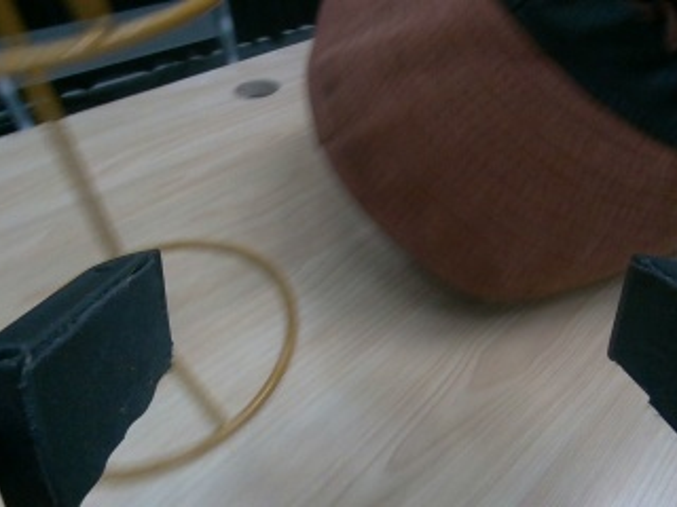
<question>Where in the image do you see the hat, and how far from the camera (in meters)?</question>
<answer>[489, 167], 0.209 metres</answer>
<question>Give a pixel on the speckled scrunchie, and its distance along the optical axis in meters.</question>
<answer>This image doesn't seem to have a speckled scrunchie in it.</answer>
